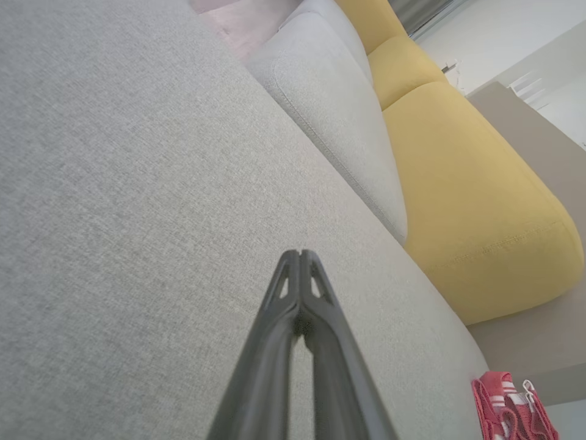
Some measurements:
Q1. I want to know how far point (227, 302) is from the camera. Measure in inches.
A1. 7.4 in

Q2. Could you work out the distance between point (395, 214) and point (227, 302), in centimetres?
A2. 64.3 cm

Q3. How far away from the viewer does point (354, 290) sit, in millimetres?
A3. 303 mm

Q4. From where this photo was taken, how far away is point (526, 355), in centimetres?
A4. 73.3 cm

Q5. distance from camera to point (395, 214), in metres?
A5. 0.751 m

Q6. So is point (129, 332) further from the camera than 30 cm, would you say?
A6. No

